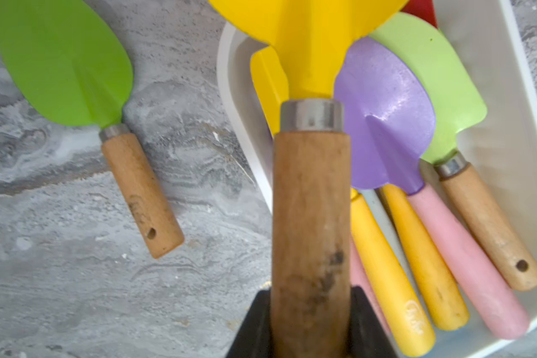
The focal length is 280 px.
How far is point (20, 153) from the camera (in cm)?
19.9
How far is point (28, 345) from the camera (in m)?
0.215
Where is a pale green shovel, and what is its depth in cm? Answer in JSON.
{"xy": [413, 39], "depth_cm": 16.7}
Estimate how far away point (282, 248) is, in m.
0.068
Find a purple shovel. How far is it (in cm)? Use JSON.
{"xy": [379, 90], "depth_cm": 16.6}
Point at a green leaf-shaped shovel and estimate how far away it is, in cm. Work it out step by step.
Position in the image: (66, 60)
Edge pixels: (58, 123), (131, 65)
Apparent size = √((131 - 58)² + (123 - 65)²) = 93 px
Actual size ≈ 6.1 cm
Distance from the camera = focal length × actual size / apparent size = 280 × 6.1 / 93 = 18.4 cm
